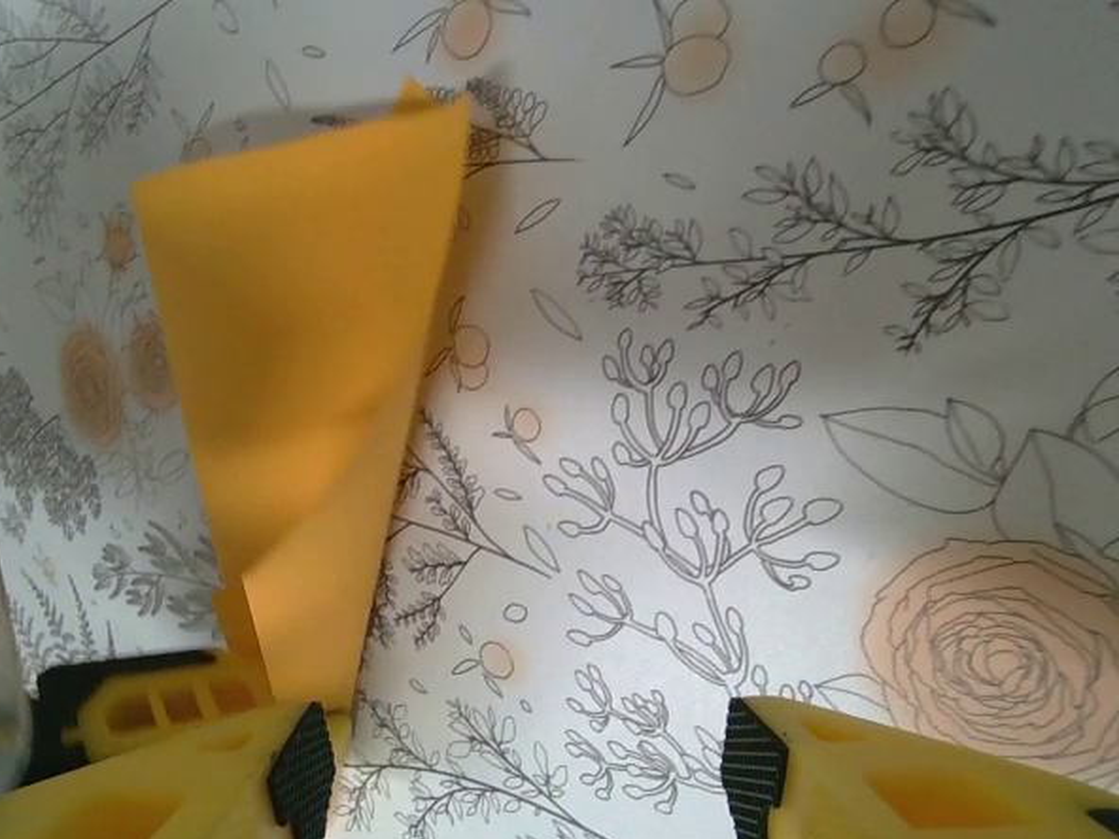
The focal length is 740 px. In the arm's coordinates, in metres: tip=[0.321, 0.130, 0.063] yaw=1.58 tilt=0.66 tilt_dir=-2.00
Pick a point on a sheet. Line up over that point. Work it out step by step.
Sheet: at (297, 378)
Where the gripper would land: (689, 603)
Gap right in the image ≈ -0.089 m
Gap up in the image ≈ 0.040 m
Image right, in the arm's axes = (cos(yaw), sin(yaw)) = (cos(1.58), sin(1.58)) = (-0.009, 1.000)
Image up, in the arm's axes = (-sin(yaw), cos(yaw)) = (-1.000, -0.009)
Move = gap right · image right + gap up · image up = -0.089 · (-0.009, 1.000) + 0.040 · (-1.000, -0.009) = (-0.039, -0.089) m
Goal = tip + move = (0.321, 0.130) + (-0.039, -0.089) = (0.282, 0.041) m
Distance to move = √((-0.039)² + (-0.089)²) = 0.097 m
Lined up before moving (within 0.02 m)? 0.097 ≥ 0.02, so no
